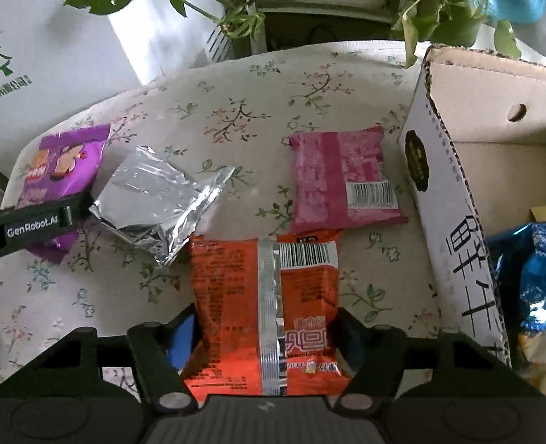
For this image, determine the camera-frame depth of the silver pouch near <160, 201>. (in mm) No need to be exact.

173 millimetres

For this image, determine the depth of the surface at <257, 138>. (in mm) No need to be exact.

231 millimetres

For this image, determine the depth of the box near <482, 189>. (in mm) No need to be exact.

178 millimetres

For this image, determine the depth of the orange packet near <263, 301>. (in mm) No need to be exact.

125 millimetres

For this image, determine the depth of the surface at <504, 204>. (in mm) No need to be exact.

172 millimetres

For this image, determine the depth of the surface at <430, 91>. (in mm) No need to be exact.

137 millimetres

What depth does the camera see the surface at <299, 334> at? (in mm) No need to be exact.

123 millimetres

